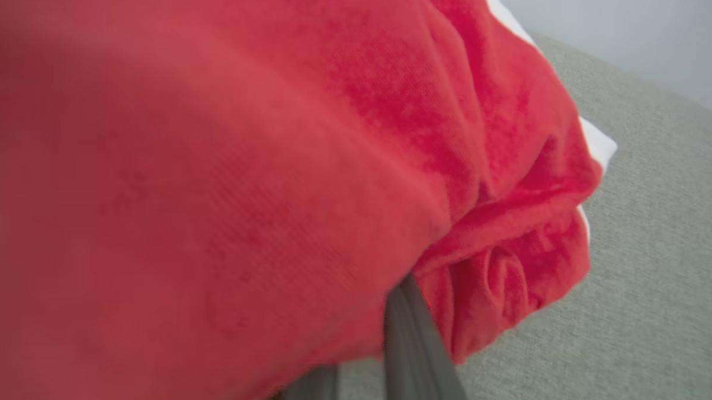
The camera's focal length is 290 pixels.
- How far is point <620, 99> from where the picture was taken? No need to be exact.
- Roughly 15 cm.
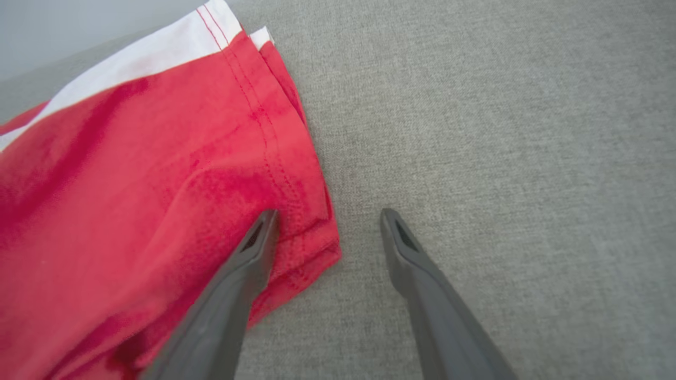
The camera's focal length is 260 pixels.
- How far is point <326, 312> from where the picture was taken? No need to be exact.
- Roughly 10 cm.
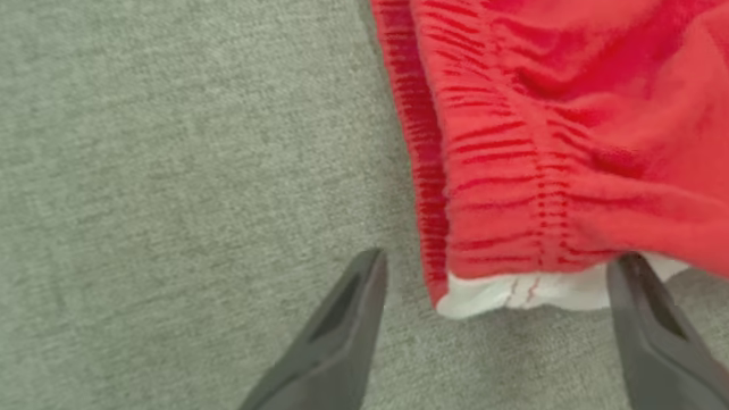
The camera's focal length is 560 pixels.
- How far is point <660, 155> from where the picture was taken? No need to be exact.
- Roughly 12 cm.
